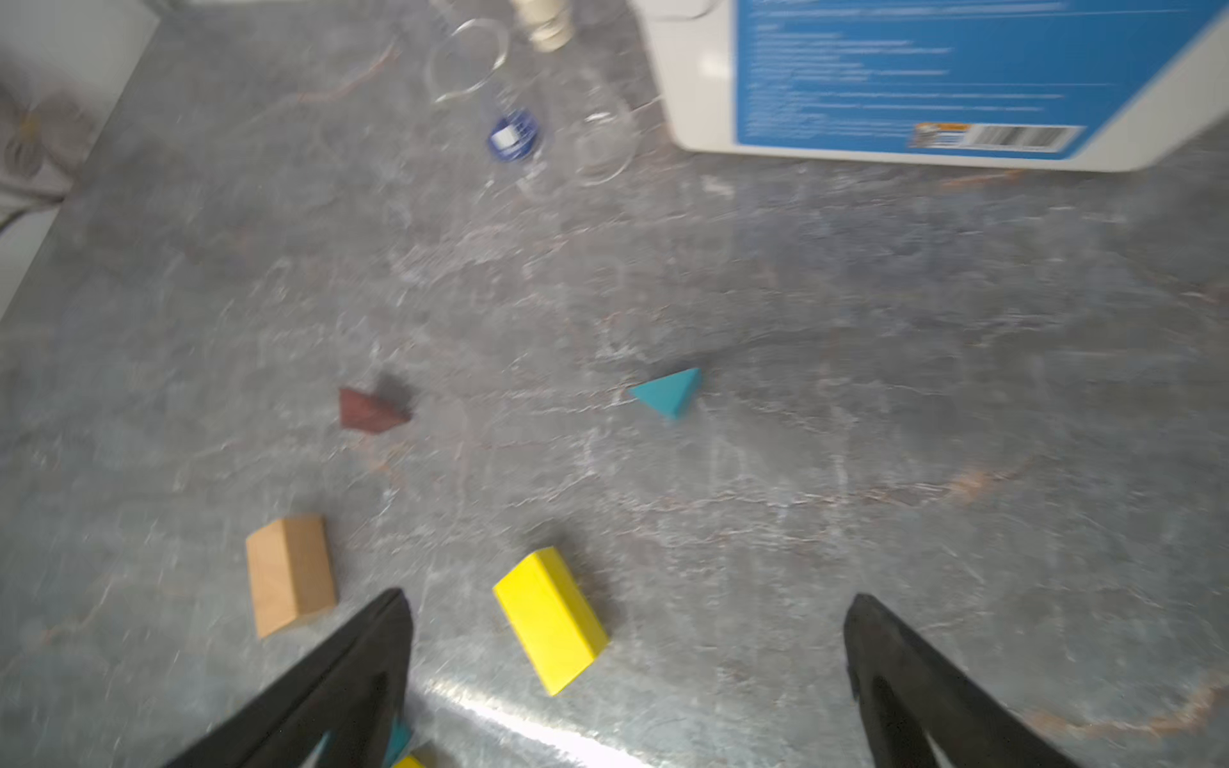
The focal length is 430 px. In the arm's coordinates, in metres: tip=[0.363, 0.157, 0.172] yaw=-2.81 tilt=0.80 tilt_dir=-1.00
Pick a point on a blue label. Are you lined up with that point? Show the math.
Blue label: at (983, 78)
Going straight down, the gripper lands at: (687, 559)
Error right in the picture: about 0.152 m
Error up in the picture: about 0.207 m
Picture right, in the arm's axes = (cos(yaw), sin(yaw)) = (cos(-2.81), sin(-2.81)) = (-0.946, -0.326)
Picture up, in the arm's axes = (-sin(yaw), cos(yaw)) = (0.326, -0.946)
Move = error right * picture right + error up * picture up = 0.152 * (-0.946, -0.326) + 0.207 * (0.326, -0.946) = (-0.076, -0.245) m
New position = tip + move = (0.363, 0.157) + (-0.076, -0.245) = (0.287, -0.088) m
Distance to move = sqrt((-0.076)^2 + (-0.245)^2) = 0.257 m
Lined up (within 0.02 m)? 0.257 >= 0.02, so no
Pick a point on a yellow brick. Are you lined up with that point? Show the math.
Yellow brick: at (552, 619)
Going straight down, the gripper lands at: (687, 559)
Error right in the picture: about -0.068 m
Error up in the picture: about -0.027 m
Picture right, in the arm's axes = (cos(yaw), sin(yaw)) = (cos(-2.81), sin(-2.81)) = (-0.946, -0.326)
Picture up, in the arm's axes = (-sin(yaw), cos(yaw)) = (0.326, -0.946)
Move = error right * picture right + error up * picture up = -0.068 * (-0.946, -0.326) + (-0.027) * (0.326, -0.946) = (0.056, 0.048) m
New position = tip + move = (0.363, 0.157) + (0.056, 0.048) = (0.419, 0.205) m
Distance to move = sqrt(0.056^2 + 0.048^2) = 0.074 m
Lined up (within 0.02 m)? 0.074 >= 0.02, so no
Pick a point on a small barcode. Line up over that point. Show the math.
Small barcode: at (988, 137)
Going straight down, the gripper lands at: (687, 559)
Error right in the picture: about 0.171 m
Error up in the picture: about 0.205 m
Picture right, in the arm's axes = (cos(yaw), sin(yaw)) = (cos(-2.81), sin(-2.81)) = (-0.946, -0.326)
Picture up, in the arm's axes = (-sin(yaw), cos(yaw)) = (0.326, -0.946)
Move = error right * picture right + error up * picture up = 0.171 * (-0.946, -0.326) + 0.205 * (0.326, -0.946) = (-0.095, -0.250) m
New position = tip + move = (0.363, 0.157) + (-0.095, -0.250) = (0.268, -0.093) m
Distance to move = sqrt((-0.095)^2 + (-0.250)^2) = 0.267 m
Lined up before moving (within 0.02 m)? 0.267 >= 0.02, so no
